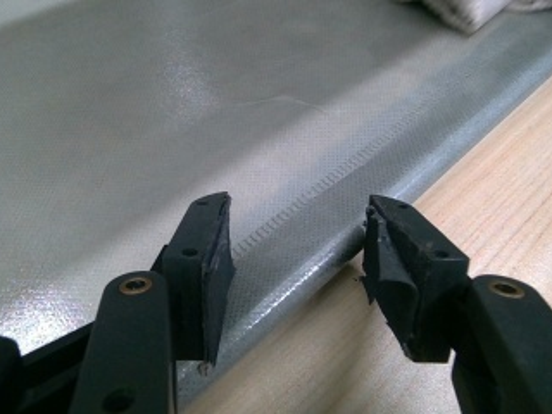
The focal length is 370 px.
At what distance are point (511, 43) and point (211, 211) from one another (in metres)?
0.153

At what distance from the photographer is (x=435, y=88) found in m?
0.137

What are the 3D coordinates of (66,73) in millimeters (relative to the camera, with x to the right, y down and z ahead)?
(-82, -53, 143)

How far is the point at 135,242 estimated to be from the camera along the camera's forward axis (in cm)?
9.6

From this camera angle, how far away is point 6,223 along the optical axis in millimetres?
98

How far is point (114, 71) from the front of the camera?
145 mm

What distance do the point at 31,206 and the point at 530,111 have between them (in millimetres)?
166

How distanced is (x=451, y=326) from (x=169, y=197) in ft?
0.246

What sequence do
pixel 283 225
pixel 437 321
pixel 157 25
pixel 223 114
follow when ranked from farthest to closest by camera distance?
pixel 157 25
pixel 223 114
pixel 283 225
pixel 437 321

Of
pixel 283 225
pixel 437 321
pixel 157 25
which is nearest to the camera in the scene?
pixel 437 321

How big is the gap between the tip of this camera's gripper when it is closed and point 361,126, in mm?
40

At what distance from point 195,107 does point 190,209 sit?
0.197ft

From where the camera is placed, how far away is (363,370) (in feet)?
0.321

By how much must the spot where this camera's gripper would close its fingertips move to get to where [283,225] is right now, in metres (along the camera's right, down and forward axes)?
(-0.006, -0.002, -0.015)

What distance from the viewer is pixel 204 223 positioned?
0.254 feet

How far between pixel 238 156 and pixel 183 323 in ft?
0.191

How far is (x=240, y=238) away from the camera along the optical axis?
96mm

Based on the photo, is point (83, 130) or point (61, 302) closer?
point (61, 302)

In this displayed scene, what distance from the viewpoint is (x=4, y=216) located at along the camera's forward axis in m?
0.099

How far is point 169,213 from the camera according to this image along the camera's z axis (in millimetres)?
101

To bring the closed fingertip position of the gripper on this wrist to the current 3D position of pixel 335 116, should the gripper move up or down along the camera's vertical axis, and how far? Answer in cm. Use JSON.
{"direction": "up", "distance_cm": 3.7}

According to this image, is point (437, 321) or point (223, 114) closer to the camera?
point (437, 321)

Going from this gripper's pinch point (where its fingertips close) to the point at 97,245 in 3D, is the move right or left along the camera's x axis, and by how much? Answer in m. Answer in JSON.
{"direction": "left", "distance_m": 0.054}

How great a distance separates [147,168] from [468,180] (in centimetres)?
9.9

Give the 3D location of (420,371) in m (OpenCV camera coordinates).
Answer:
(0.037, 0.043, 0.097)

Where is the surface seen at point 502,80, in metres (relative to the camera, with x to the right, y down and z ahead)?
(0.084, -0.047, 0.139)

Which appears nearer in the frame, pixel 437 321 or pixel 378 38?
pixel 437 321
